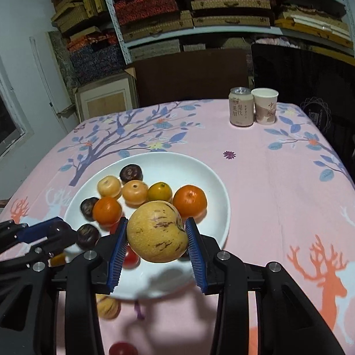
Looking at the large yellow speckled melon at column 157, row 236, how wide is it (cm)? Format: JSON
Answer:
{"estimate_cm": 3.5}
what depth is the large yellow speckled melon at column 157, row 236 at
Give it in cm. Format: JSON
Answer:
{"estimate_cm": 9.6}
